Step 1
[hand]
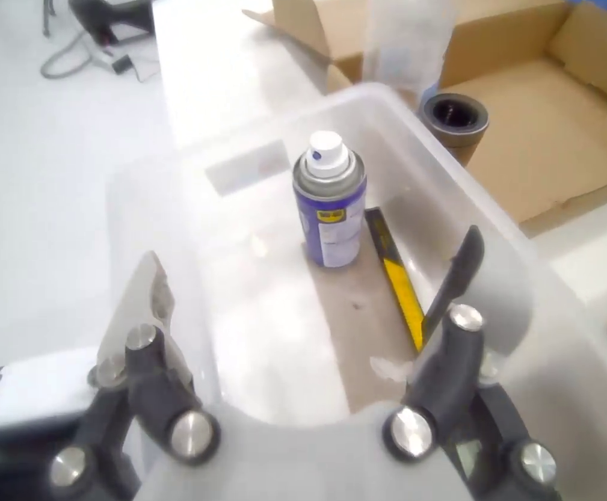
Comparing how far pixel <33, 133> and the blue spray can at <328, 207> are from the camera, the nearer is the blue spray can at <328, 207>.
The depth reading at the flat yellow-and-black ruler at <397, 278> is 8.7 inches.
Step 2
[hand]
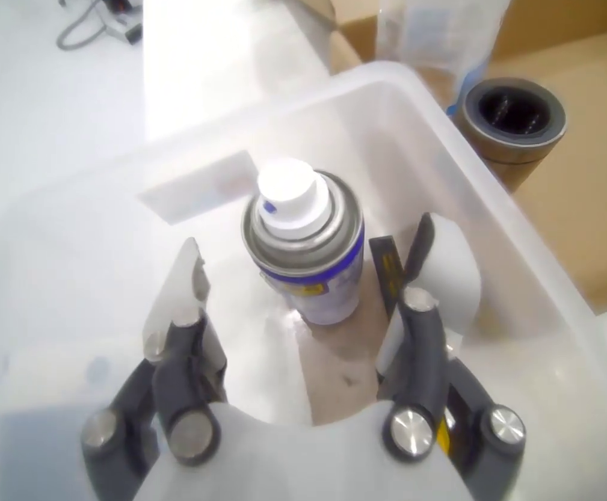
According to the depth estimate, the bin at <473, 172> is 3.8 inches from the camera.
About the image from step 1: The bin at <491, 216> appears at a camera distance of 5.5 inches.
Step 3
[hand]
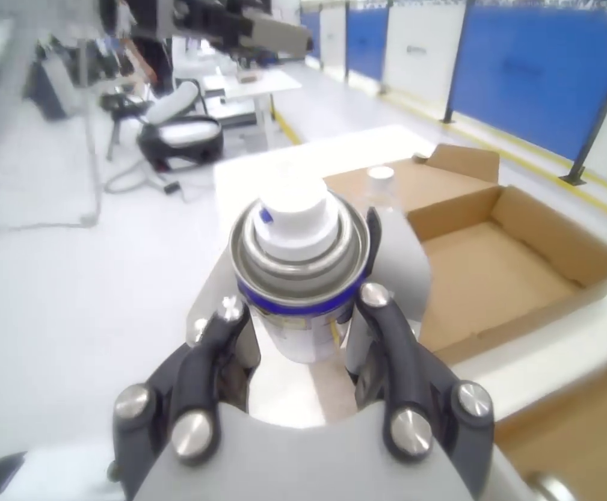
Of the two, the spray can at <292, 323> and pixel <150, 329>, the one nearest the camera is the spray can at <292, 323>.
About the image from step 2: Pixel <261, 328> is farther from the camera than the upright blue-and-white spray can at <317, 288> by 3.1 inches.
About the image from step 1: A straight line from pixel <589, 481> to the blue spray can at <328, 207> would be 7.8 inches long.
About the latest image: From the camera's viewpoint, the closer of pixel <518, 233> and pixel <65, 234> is pixel <518, 233>.
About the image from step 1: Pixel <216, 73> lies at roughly 15.6 inches from the camera.
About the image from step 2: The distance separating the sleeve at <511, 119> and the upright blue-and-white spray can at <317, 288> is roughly 5.6 inches.
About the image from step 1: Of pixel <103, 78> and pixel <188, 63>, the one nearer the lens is pixel <188, 63>.
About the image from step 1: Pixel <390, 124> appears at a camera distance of 7.6 inches.
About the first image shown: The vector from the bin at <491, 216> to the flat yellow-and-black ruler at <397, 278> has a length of 3.7 inches.
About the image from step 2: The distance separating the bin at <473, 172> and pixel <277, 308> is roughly 5.3 inches.
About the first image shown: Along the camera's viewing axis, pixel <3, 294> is 44.1 inches out.
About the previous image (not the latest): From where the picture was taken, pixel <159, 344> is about 3.1 inches away.
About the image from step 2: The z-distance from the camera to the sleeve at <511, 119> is 5.7 inches.
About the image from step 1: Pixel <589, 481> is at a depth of 5.2 inches.
